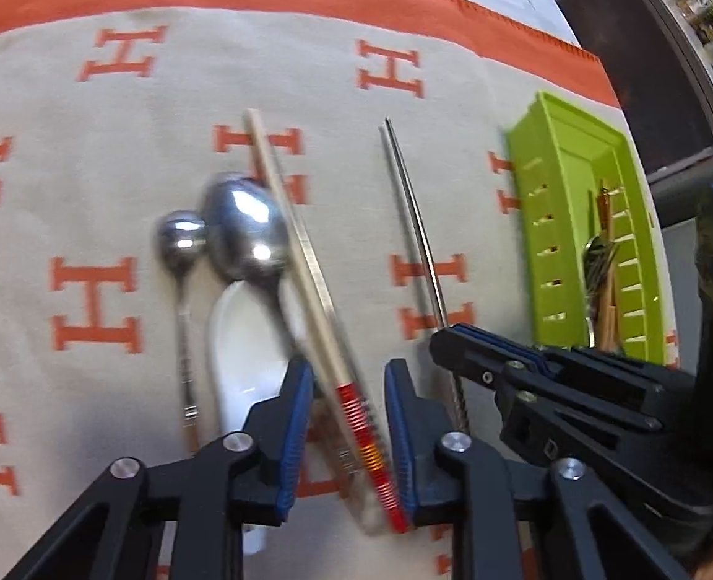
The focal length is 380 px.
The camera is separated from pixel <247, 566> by 5.6 in.
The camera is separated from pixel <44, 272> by 5.2 in.
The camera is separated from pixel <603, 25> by 21.5 in.
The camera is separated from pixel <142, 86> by 6.3 in.
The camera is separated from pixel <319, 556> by 6.1 in.
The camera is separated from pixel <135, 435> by 5.4 in.
